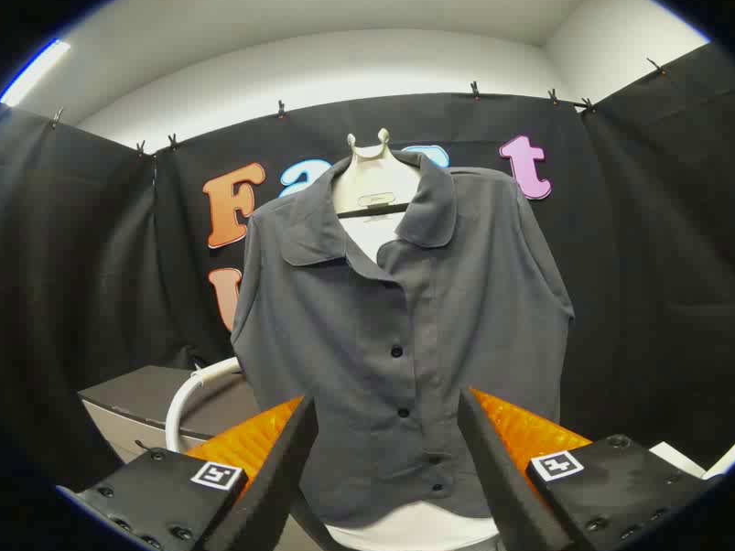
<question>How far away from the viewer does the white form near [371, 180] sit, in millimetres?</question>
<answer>roughly 418 millimetres</answer>
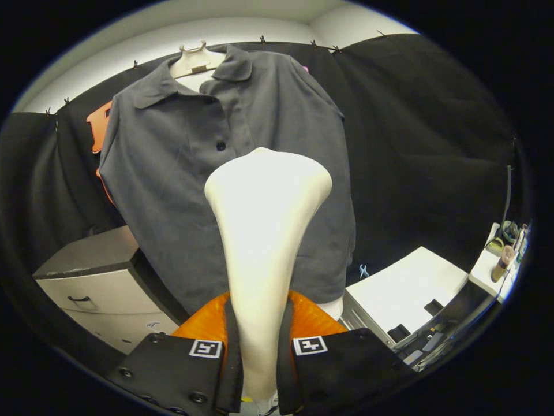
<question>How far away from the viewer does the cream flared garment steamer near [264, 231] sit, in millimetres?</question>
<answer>roughly 117 millimetres</answer>
